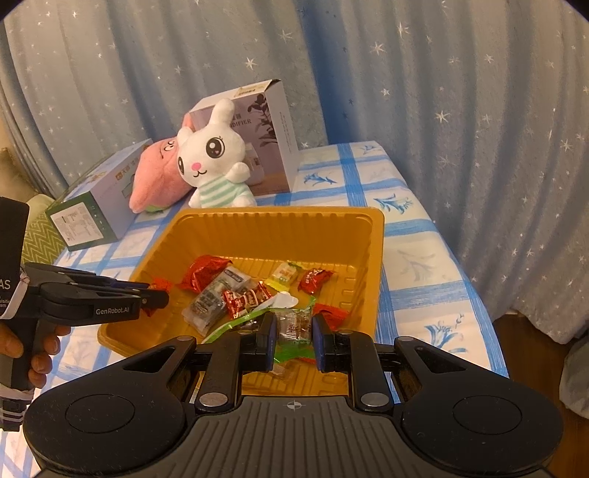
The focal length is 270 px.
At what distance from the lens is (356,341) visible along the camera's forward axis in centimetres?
8.8

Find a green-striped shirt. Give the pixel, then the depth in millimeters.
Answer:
[222,193], 378 millimeters

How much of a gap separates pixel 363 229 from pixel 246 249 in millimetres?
153

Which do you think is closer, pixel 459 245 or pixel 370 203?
pixel 370 203

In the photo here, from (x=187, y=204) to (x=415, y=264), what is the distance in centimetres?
44.2

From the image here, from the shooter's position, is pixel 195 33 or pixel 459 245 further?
pixel 459 245

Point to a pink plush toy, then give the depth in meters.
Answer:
[158, 177], 0.460 meters

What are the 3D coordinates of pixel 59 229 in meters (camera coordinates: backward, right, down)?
(-0.474, -0.551, -0.060)

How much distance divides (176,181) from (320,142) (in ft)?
1.095

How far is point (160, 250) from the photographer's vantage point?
12.65 inches

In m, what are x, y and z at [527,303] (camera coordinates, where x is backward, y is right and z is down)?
(-0.785, 0.926, 0.192)

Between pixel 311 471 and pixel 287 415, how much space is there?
16 millimetres

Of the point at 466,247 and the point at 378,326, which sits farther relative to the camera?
the point at 466,247

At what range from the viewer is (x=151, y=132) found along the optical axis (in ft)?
2.372

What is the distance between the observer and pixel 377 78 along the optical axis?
48.0cm

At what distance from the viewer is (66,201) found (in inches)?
16.67

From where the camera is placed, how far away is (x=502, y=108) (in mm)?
368

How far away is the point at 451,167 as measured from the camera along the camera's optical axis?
54.1 centimetres

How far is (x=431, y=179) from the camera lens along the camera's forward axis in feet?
1.925
